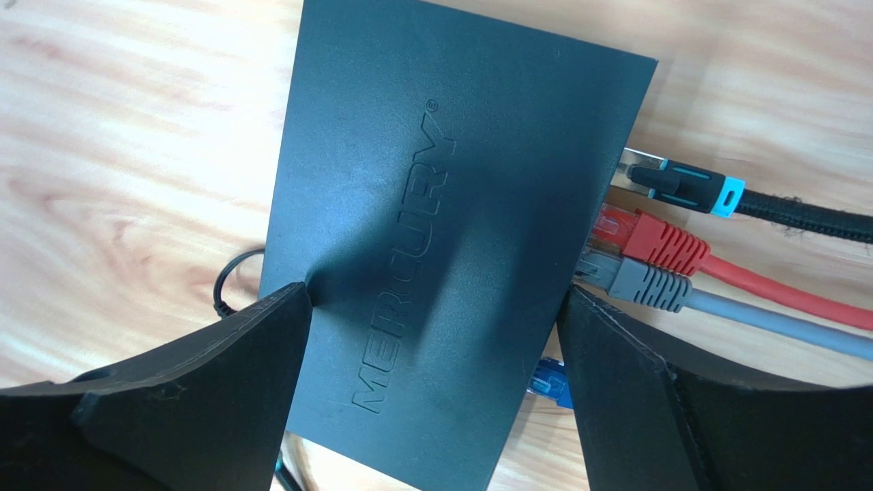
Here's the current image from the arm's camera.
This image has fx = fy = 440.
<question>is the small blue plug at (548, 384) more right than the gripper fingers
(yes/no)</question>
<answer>Yes.</answer>
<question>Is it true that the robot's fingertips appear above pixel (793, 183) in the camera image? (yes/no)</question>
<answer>No.</answer>
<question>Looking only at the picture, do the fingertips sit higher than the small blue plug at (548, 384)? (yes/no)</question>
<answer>Yes.</answer>
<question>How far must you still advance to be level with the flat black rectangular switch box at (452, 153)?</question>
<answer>Close to 2.1 cm.</answer>
